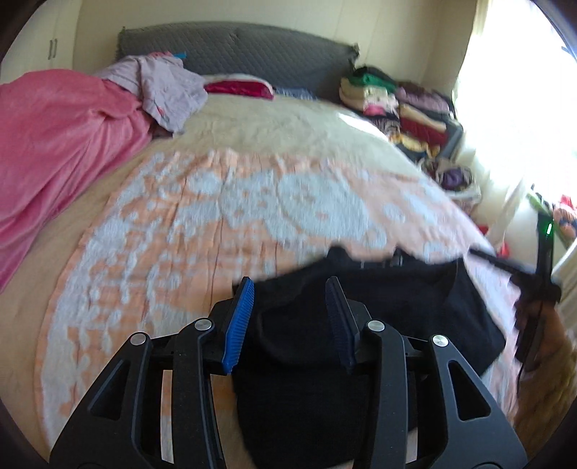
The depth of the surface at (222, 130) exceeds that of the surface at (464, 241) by 7.6 in.
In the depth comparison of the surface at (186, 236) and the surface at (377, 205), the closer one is the surface at (186, 236).
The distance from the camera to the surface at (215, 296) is 9.2 in.
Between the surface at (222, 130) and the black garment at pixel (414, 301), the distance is 27.2 in.
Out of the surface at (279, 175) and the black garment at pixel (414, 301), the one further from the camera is the surface at (279, 175).
